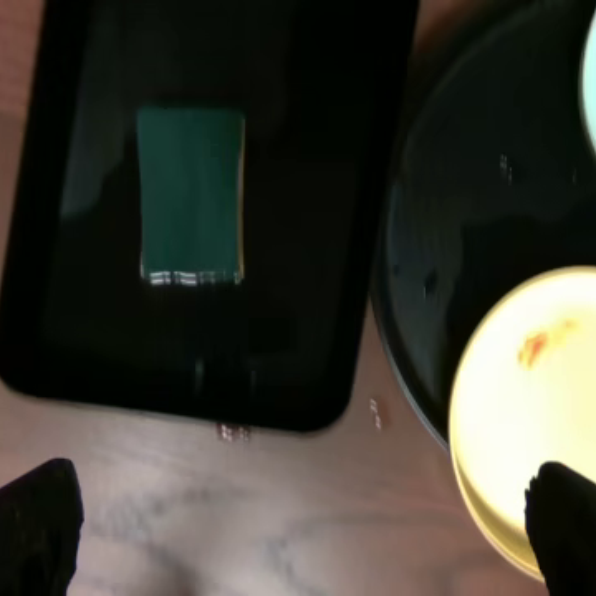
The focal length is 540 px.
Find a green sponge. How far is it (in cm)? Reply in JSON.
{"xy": [191, 219], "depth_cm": 28.8}
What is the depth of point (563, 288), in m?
0.331
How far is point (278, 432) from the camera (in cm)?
33.1
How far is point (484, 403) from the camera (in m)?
0.336
